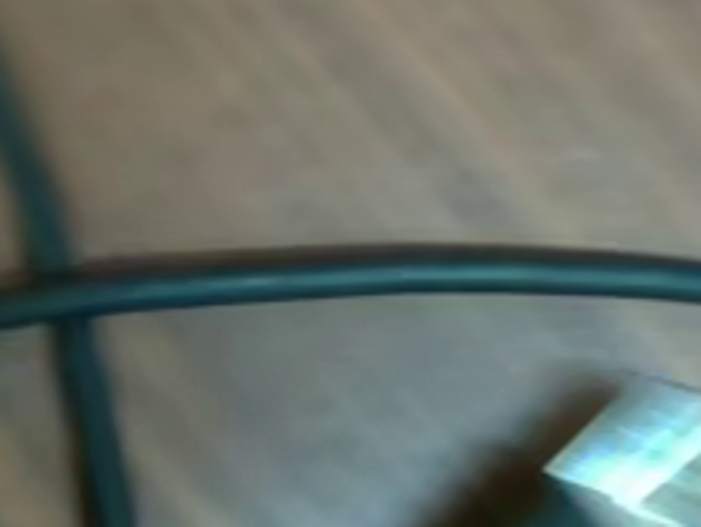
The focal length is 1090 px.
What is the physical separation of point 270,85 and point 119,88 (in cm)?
1.5

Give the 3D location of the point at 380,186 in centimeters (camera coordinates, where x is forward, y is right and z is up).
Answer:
(11.5, 0.2, 0.8)

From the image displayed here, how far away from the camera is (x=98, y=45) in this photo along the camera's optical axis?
11.0cm

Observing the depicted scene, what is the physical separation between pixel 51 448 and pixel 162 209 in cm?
2.6

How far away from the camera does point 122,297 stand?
103 millimetres

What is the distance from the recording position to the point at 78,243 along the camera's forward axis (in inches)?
4.18

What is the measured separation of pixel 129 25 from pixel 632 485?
0.067 metres

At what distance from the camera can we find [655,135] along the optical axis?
0.124 m

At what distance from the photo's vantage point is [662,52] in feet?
0.412

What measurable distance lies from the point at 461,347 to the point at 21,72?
0.052 m

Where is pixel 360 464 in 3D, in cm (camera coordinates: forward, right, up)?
(11.0, 0.1, -2.0)

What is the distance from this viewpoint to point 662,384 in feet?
0.390

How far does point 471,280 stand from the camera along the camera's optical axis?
11.1 centimetres

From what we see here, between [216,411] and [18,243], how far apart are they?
0.084ft

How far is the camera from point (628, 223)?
121 mm

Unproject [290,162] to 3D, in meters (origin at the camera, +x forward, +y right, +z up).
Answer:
(0.113, -0.007, 0.010)

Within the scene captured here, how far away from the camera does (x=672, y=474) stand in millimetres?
116
